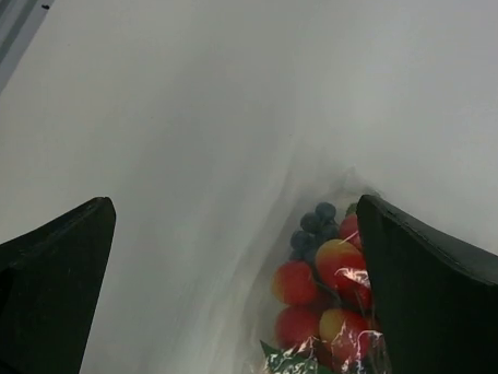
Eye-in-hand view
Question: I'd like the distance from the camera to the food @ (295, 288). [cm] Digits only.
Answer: 34.9

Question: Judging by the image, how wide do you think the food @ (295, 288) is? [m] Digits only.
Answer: 0.038

